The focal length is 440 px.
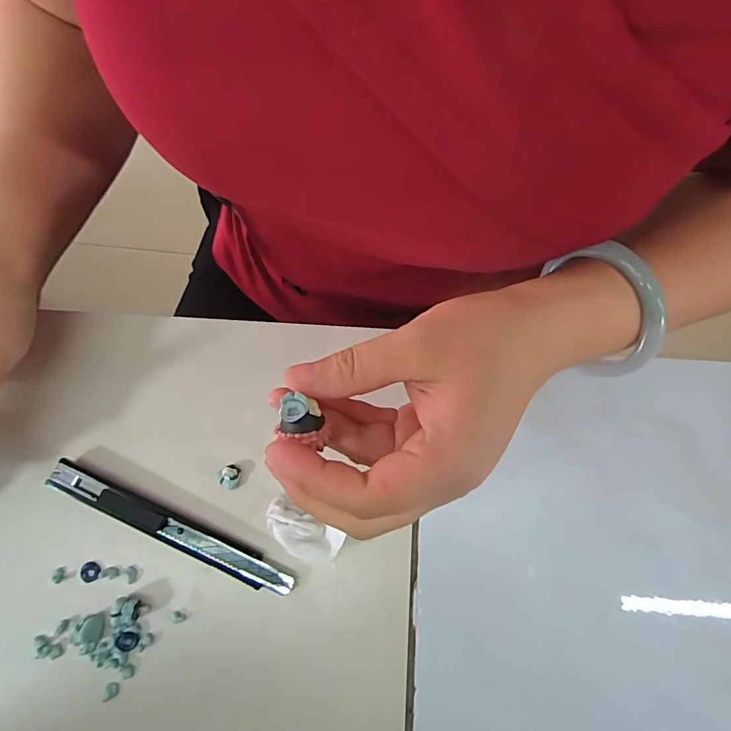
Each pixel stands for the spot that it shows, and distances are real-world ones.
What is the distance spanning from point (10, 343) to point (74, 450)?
0.062 metres

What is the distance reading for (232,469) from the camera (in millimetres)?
230

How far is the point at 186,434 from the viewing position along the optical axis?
241 mm

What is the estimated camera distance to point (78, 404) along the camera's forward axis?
0.807 ft

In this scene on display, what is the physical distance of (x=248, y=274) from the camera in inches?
15.19

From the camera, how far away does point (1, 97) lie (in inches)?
10.19

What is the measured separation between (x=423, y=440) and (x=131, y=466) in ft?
0.555

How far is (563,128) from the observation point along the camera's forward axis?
13.5 cm

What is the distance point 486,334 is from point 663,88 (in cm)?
8.5

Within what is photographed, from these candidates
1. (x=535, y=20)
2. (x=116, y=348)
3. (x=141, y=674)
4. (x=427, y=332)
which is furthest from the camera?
(x=116, y=348)

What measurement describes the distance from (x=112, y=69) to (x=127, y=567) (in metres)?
0.227

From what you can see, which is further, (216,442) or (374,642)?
(216,442)

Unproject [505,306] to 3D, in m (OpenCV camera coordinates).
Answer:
(0.051, -0.021, 0.162)

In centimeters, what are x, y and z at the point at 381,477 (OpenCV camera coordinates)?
(0.5, 3.6, 14.4)

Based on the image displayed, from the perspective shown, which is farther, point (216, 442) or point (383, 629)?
point (216, 442)

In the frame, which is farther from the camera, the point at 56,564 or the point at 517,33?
the point at 56,564

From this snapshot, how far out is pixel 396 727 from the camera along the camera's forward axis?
201mm

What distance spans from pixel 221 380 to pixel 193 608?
0.116 metres

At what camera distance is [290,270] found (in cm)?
31.0

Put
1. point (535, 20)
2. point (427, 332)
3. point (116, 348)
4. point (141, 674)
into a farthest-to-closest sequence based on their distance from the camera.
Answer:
point (116, 348) → point (141, 674) → point (427, 332) → point (535, 20)

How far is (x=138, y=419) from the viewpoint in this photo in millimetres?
245

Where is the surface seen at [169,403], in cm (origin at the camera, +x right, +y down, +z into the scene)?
(-10.9, 2.1, 24.7)

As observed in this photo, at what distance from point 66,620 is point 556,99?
295 mm
